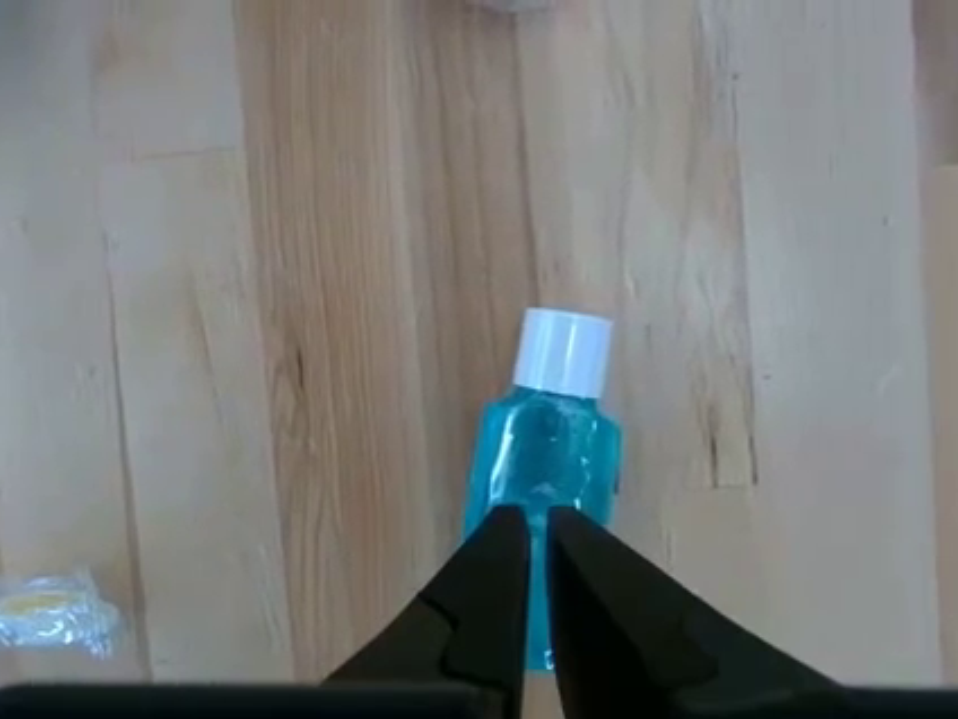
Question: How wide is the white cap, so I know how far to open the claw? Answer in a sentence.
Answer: The true width of the white cap is 22 mm.

